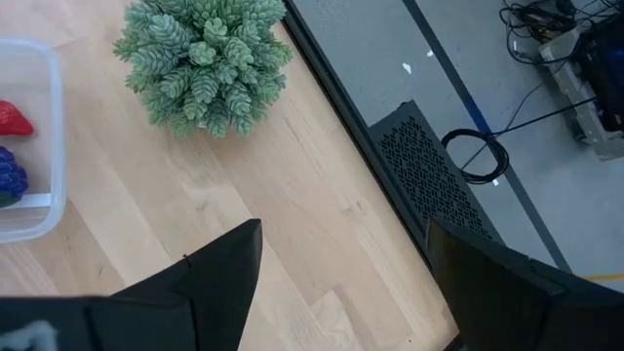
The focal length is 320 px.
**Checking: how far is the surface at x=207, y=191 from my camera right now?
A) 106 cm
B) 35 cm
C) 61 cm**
B

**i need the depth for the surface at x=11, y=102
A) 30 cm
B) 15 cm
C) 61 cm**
A

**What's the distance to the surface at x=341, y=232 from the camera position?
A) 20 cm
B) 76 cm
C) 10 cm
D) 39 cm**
D

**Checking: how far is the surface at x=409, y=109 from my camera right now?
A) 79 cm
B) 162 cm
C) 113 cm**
A

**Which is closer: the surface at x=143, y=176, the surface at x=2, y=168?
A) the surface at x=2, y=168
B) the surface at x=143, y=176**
A

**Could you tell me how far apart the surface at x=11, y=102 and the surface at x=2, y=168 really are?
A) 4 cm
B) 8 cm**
B

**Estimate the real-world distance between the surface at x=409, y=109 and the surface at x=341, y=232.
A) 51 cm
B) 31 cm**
A

